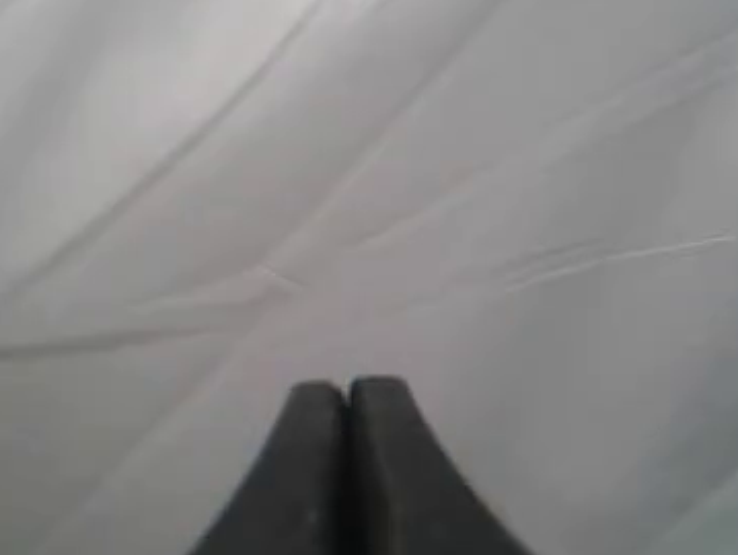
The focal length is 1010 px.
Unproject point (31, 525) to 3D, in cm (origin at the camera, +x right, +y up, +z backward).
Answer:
(-21.6, -15.8, -66.5)

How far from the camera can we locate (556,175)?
588 millimetres

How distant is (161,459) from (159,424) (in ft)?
0.070

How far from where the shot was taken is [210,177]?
631 mm

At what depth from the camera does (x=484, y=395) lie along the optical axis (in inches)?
23.64

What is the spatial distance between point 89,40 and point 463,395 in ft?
1.072

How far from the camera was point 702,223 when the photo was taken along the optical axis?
572mm

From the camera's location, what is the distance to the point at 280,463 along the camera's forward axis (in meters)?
0.098

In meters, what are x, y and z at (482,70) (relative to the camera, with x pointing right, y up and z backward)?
(0.067, 0.123, -0.595)

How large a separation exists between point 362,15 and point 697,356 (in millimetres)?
276

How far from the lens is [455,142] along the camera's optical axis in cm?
59.9

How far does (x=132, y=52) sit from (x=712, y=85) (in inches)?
13.88

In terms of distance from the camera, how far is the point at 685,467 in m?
0.577

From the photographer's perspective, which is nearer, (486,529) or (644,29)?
(486,529)

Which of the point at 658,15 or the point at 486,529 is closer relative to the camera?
the point at 486,529

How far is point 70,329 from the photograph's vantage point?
65.5 cm

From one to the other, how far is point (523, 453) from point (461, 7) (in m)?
0.263

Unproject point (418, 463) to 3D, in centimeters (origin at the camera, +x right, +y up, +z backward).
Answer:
(0.5, -1.7, -9.7)

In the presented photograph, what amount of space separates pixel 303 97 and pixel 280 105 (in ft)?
0.050

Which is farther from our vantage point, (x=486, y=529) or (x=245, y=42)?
(x=245, y=42)

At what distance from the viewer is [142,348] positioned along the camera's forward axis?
0.645m
